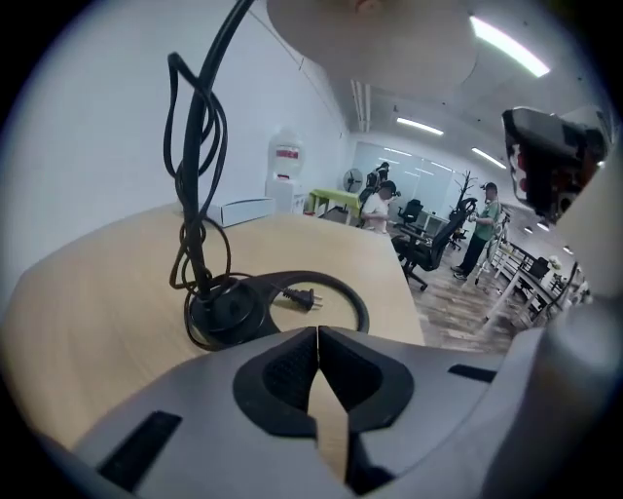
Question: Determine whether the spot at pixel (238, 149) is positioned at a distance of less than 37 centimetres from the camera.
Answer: no

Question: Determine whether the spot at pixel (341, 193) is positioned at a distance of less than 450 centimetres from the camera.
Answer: yes

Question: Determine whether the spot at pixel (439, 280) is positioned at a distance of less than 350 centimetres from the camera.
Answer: yes

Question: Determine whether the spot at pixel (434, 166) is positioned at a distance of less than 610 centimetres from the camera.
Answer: yes

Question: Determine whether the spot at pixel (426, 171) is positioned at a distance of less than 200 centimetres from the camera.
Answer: no

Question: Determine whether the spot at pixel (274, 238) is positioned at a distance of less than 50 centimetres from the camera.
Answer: yes

